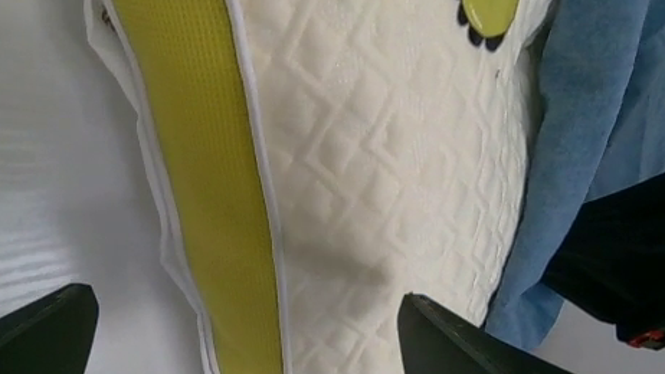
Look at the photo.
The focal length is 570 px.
> how far do the fingers have to go forward to get to the pillow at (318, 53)
(in centimetres) Return JSON.
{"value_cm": 2.5}
> Left or right: where is the pillow relative to the jaws? Return JSON.
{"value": "right"}
